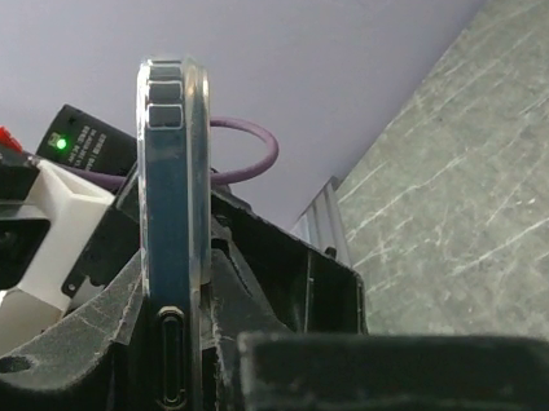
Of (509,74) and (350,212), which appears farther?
(350,212)

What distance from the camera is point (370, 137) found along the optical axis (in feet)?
2.71

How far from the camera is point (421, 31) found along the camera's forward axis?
0.74m

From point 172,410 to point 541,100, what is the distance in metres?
0.52

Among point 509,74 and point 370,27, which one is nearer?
point 509,74

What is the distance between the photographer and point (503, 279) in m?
0.47

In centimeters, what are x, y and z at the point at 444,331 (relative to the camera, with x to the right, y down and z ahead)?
(14.3, 10.7, 50.4)

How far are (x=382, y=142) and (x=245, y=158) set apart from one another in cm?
19.7

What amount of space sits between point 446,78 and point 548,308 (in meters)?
0.36

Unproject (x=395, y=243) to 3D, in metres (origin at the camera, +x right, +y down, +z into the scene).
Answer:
(0.129, 0.041, 0.635)

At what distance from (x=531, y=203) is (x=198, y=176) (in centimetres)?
43.9

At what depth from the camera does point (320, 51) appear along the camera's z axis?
751 mm

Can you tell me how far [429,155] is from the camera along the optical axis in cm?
65.4

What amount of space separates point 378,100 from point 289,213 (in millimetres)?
224

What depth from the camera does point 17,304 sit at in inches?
41.74

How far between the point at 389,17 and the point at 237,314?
0.70 meters

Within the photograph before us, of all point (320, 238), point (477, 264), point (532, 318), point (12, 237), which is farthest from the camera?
point (320, 238)

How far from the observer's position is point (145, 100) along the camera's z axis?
10.1cm

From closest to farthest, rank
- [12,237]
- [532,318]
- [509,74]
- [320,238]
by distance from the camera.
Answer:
[12,237] → [532,318] → [509,74] → [320,238]

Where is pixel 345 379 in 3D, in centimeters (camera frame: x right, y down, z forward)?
(0.4, 1.0, 3.4)

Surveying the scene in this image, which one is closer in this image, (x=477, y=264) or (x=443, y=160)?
(x=477, y=264)

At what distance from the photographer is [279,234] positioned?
0.730 feet

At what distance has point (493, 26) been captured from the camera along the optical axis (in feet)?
2.16
